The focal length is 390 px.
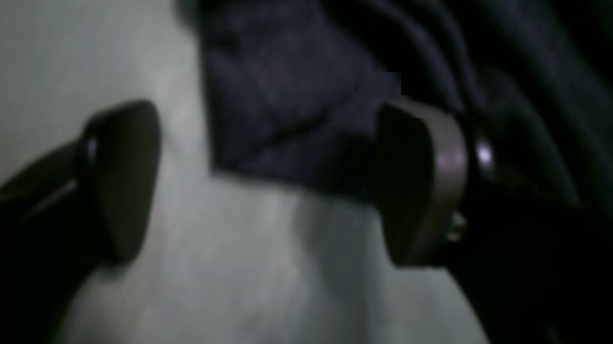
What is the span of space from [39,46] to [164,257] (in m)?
0.07

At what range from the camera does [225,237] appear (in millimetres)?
120

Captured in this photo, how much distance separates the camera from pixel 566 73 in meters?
0.16

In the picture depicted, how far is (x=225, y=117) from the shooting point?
117mm

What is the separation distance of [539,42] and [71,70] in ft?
0.50

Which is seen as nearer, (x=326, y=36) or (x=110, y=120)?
(x=110, y=120)

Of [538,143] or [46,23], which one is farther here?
[538,143]

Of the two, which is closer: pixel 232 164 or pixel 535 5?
pixel 232 164

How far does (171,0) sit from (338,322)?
116 mm

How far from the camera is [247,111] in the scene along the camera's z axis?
11.6 cm

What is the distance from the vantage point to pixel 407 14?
0.13 m

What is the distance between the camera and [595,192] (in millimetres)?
137

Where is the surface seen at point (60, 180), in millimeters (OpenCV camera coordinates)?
(-46, 2, 69)

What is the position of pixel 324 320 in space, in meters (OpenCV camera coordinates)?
(0.005, 0.048, 0.130)

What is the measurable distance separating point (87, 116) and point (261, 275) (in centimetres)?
7.2

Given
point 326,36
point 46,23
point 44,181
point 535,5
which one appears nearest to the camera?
point 44,181

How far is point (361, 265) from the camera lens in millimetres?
133

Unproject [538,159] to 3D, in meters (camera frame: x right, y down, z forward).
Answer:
(0.074, -0.004, 0.131)

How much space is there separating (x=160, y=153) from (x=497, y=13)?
0.12 meters

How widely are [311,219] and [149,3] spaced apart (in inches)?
3.33

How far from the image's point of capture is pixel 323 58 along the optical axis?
0.415 feet

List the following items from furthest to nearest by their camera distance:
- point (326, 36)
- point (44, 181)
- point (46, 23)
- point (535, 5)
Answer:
1. point (535, 5)
2. point (326, 36)
3. point (46, 23)
4. point (44, 181)

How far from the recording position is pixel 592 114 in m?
0.16
